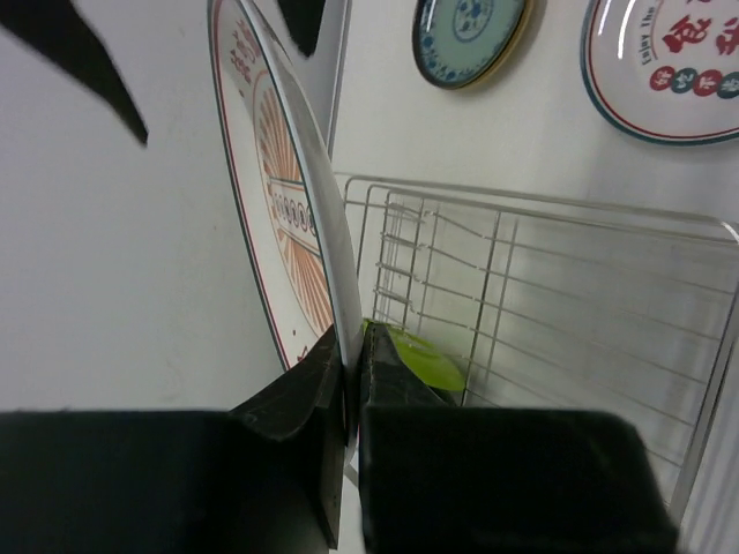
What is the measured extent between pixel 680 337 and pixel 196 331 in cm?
65.9

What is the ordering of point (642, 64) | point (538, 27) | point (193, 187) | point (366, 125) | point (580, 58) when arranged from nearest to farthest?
point (642, 64) → point (580, 58) → point (538, 27) → point (366, 125) → point (193, 187)

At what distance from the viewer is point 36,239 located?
1.914ft

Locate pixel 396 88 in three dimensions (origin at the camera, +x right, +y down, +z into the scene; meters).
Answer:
(0.031, -0.234, 0.556)

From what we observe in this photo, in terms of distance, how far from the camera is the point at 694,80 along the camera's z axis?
11.47 inches

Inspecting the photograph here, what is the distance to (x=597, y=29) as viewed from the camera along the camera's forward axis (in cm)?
33.7

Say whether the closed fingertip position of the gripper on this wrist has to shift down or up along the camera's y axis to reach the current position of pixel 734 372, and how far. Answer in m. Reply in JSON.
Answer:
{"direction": "down", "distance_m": 0.045}

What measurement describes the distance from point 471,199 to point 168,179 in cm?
44.2

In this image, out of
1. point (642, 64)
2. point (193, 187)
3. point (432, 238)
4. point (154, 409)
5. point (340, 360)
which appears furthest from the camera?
point (154, 409)

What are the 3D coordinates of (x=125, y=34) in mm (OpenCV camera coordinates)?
(-316, -312, 571)

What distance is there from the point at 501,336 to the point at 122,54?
582mm

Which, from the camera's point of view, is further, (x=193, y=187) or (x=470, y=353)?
(x=193, y=187)

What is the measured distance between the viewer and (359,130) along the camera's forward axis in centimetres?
62.1

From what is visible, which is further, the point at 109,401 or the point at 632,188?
the point at 109,401

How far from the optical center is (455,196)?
1.564 feet

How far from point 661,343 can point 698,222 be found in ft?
0.285

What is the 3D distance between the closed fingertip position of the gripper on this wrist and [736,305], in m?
0.271

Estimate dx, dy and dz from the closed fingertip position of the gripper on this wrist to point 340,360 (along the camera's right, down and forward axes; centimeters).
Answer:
(-0.2, 0.5, -3.3)

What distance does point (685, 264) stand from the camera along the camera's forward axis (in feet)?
0.994

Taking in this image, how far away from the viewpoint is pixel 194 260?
0.698 m

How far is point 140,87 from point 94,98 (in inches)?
2.31

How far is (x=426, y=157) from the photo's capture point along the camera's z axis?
1.679ft

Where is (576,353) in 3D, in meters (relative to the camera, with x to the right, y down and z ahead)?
(0.169, 0.063, 0.366)

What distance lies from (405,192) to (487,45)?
180mm

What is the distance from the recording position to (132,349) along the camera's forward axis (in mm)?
687

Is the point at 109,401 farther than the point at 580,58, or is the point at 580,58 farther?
the point at 109,401

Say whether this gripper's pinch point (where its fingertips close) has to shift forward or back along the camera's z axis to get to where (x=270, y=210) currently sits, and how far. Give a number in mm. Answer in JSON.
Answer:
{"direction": "forward", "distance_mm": 66}
